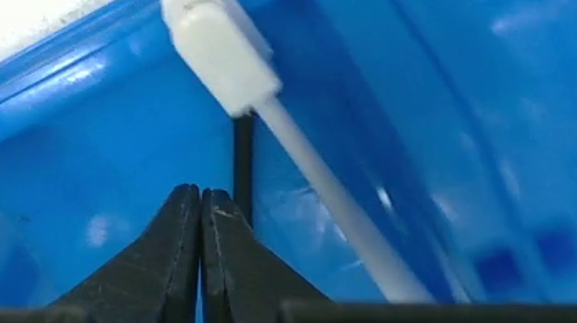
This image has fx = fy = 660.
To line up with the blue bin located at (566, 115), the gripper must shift right.
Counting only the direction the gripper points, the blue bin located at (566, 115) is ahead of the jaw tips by 0.060 m.
